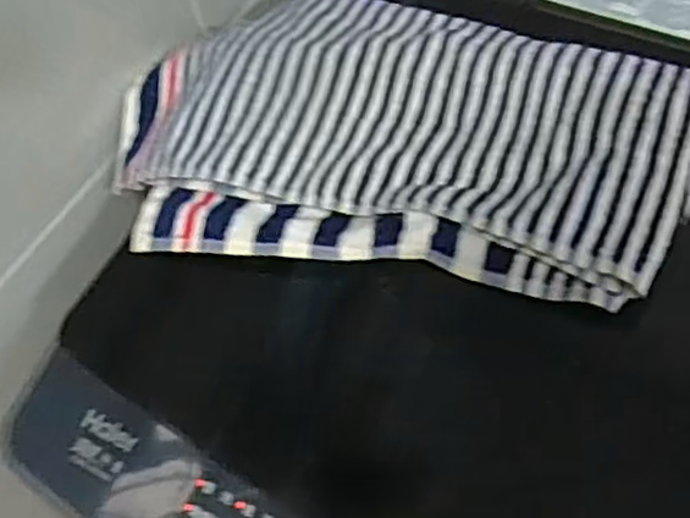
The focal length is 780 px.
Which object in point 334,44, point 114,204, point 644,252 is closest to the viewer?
point 644,252

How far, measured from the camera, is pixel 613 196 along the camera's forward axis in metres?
0.389

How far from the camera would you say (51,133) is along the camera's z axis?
0.537 meters

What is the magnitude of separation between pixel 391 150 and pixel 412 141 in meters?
0.013

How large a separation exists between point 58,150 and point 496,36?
297 millimetres

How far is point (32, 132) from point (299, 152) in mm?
188

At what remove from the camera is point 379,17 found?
490 millimetres

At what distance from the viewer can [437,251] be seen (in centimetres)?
42.0

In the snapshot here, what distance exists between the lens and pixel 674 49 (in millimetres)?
487

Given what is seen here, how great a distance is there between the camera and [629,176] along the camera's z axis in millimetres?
392

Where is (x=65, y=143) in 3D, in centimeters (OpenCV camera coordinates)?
(-18.5, -7.7, 54.7)

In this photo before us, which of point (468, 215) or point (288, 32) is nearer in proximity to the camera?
point (468, 215)

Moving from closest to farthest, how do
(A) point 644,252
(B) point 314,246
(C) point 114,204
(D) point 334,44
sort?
(A) point 644,252
(B) point 314,246
(D) point 334,44
(C) point 114,204

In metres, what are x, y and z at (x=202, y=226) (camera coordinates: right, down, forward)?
(-0.080, -0.018, 0.455)

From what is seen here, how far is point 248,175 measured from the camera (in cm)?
45.3

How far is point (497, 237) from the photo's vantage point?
0.388 metres

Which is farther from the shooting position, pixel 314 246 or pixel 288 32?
pixel 288 32

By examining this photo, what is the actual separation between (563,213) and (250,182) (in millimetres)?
176

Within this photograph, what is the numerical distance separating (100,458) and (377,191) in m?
0.205

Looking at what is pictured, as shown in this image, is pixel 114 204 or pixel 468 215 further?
pixel 114 204

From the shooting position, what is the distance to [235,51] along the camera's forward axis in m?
0.491

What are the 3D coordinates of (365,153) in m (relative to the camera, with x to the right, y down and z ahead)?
(0.012, -0.060, 0.443)

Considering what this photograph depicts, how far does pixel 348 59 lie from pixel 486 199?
0.420 ft
